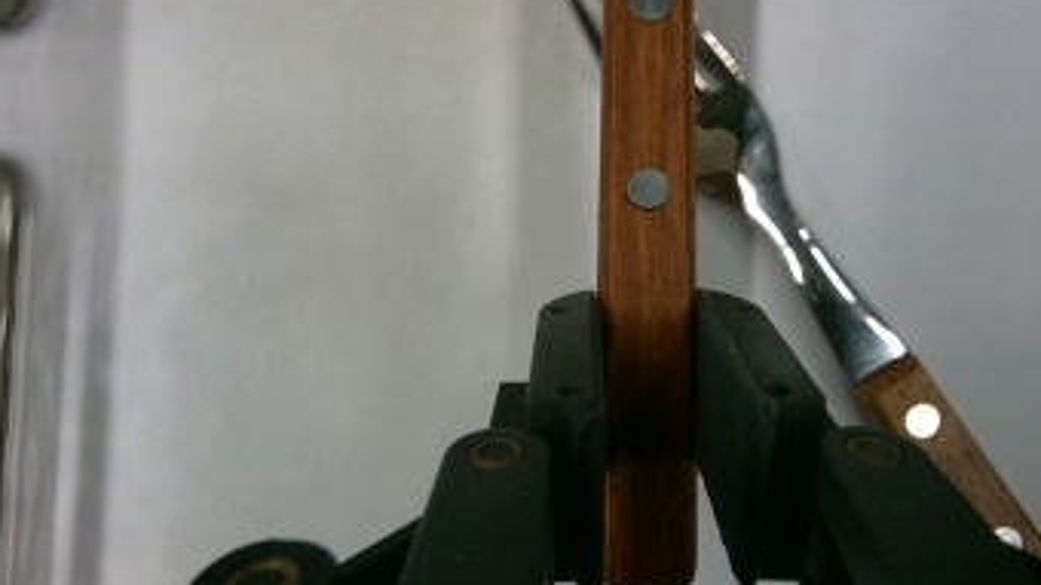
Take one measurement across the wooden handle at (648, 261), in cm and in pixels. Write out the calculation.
Real size: about 1.2 cm
Opposite edges: (598, 261), (693, 261)
Apparent size = 693 - 598 = 95 px
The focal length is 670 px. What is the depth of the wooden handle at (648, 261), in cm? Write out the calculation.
Depth = focal length * real size / apparent size = 670 * 1.2 / 95 = 8.5 cm
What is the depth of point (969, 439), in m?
0.12
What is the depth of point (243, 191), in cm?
15.4
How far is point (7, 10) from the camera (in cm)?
15.8
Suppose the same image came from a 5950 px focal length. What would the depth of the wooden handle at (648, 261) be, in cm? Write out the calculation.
Depth = focal length * real size / apparent size = 5950 * 1.2 / 95 = 75.2 cm
